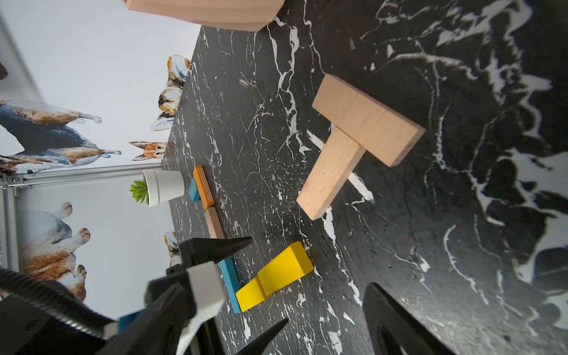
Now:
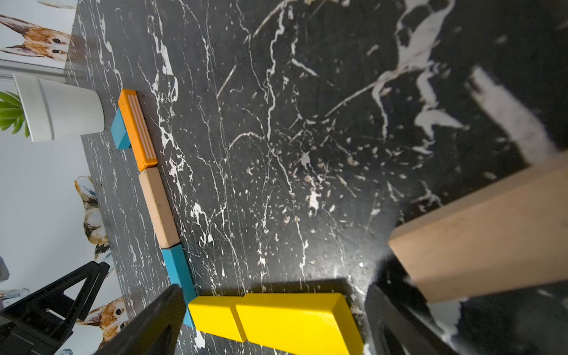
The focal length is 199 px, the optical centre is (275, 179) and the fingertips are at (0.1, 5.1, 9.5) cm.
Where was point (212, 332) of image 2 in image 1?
[250, 306]
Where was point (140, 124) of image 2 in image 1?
[204, 182]
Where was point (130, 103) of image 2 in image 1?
[199, 172]
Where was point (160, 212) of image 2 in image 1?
[217, 233]
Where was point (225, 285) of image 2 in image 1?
[254, 270]
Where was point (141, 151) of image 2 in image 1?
[205, 198]
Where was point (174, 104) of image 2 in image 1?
[220, 167]
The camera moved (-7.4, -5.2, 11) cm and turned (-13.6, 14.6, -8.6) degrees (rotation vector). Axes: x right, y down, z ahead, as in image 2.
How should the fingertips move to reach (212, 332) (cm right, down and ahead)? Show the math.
In image 1: (250, 306)
Lens distortion: small
With the camera's turn undone = (250, 306) rotated by (13.6, -14.6, 8.6) degrees = (186, 245)
Shift in y = 245 - 332 = -87 px
Pixels from centre = 245 - 179 = 66 px
Depth = (focal length · move down - pixels from centre · move ahead) / shift = (199 · (-5.2) - 66 · 11) / (-87) = (-1034.8 - 726) / (-87) = -1760.8 / (-87) = 20.2 cm
Right of the camera ≈ -6.4 cm
Down from the camera ≈ 14.5 cm
From the fingertips = (right, down, depth) - fingertips = (-6.4, 14.5, 20.2) - (0.1, 5.1, 9.5) = (-6.5, 9.4, 10.7) cm
Between the fingers? no
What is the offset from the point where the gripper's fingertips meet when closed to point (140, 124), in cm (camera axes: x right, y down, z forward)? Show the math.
In image 1: (204, 182)
Lens distortion: small, but non-square pixels can throw off triangulation
Depth by eye ≈ 23.7 cm
Right of the camera ≈ -16.1 cm
Down from the camera ≈ -6.2 cm
From the fingertips = (right, down, depth) - fingertips = (-16.1, -6.2, 23.7) - (0.1, 5.1, 9.5) = (-16.2, -11.3, 14.2) cm
Between the fingers? no
